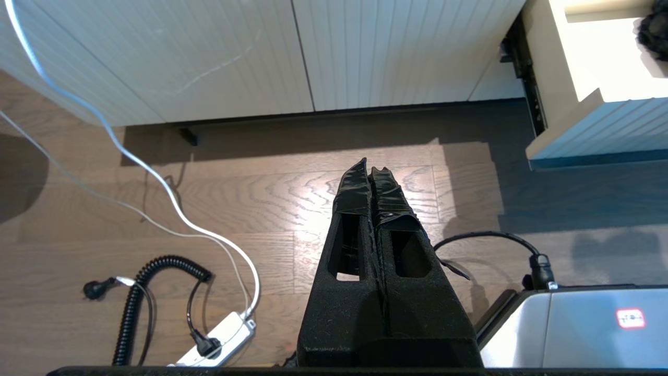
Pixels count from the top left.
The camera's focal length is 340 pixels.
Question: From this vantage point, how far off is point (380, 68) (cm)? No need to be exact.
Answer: 57 cm

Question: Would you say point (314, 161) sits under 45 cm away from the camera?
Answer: No

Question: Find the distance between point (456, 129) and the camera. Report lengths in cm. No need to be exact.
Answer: 81 cm

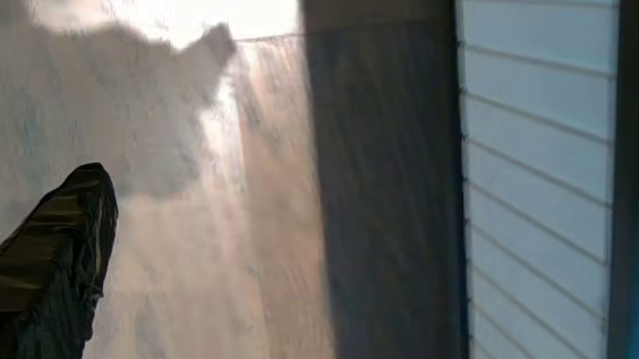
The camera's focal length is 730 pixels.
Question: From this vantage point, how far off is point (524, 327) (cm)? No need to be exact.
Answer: 31 cm

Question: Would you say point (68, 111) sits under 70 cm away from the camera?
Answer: Yes

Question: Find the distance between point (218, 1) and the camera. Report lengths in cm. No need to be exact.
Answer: 43 cm

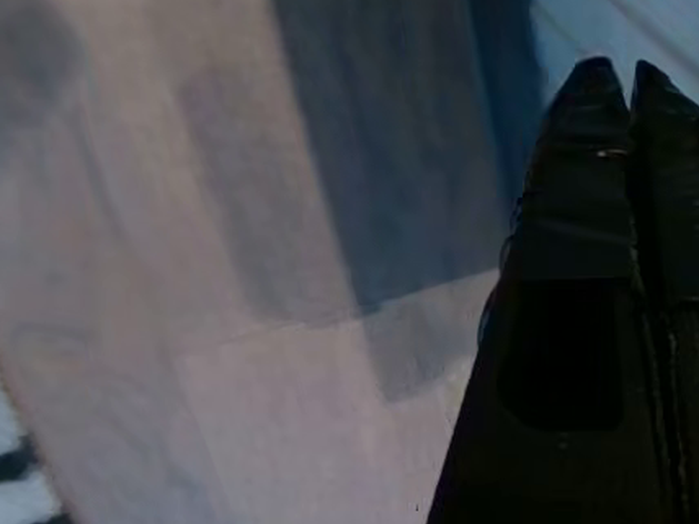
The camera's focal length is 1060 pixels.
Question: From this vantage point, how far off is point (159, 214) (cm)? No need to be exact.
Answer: 57 cm

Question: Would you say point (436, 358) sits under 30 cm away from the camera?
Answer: No

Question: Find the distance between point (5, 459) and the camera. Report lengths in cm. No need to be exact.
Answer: 61 cm

